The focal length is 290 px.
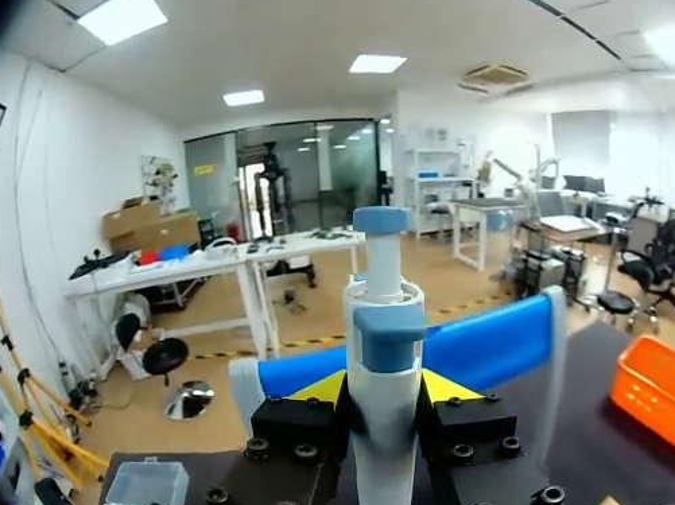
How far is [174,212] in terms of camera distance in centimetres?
438.0

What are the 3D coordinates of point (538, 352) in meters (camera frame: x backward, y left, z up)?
(-0.217, -0.194, -0.098)

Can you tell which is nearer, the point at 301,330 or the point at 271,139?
the point at 301,330

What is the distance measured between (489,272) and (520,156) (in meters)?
3.424

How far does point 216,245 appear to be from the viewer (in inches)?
70.76

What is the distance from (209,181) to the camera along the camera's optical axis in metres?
5.312

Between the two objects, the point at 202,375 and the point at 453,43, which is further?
the point at 453,43

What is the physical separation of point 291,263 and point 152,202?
81.81 inches

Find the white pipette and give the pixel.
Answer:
(381, 462)

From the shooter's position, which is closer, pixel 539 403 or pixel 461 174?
pixel 539 403

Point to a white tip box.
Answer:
[138, 488]

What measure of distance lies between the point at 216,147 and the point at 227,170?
55.4cm

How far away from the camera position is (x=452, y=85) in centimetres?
381.1

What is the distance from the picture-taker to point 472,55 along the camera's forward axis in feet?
8.449

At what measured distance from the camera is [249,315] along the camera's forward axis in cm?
171.9

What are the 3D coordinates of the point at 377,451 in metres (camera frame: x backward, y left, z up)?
(-0.100, -0.014, -0.085)

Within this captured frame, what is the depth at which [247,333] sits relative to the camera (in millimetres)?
2224

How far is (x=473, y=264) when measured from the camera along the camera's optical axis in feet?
9.820

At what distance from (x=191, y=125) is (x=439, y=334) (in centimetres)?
622.8
